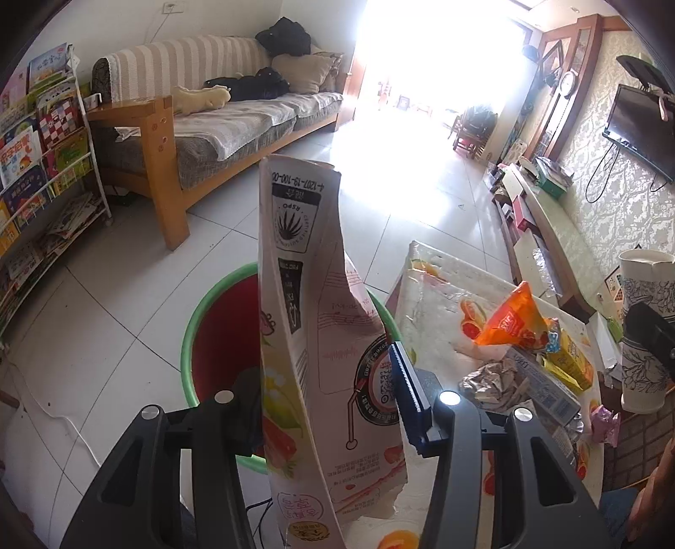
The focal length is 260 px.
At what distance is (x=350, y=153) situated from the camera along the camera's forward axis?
1.80m

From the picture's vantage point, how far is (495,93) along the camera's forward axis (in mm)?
2217

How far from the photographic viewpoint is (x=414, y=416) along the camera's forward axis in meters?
0.07

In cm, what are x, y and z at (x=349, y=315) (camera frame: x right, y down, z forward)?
(0.4, 1.1, 9.0)

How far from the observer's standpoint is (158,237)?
90.1 centimetres

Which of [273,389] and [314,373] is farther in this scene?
[314,373]

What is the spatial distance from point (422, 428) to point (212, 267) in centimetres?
94.5

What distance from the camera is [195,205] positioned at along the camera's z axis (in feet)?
3.52

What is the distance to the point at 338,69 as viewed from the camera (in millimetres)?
1631

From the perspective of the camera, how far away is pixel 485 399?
9.33 inches

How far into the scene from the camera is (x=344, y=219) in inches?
47.59

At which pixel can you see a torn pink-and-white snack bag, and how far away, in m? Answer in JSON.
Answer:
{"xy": [312, 320], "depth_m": 0.082}

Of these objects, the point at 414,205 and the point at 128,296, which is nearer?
the point at 128,296

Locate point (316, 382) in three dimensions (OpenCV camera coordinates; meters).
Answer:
(-0.007, 0.033, 0.084)

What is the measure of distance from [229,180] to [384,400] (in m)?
1.44

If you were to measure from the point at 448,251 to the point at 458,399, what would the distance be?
50.87 inches

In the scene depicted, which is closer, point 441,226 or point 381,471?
point 381,471

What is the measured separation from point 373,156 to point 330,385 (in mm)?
2074
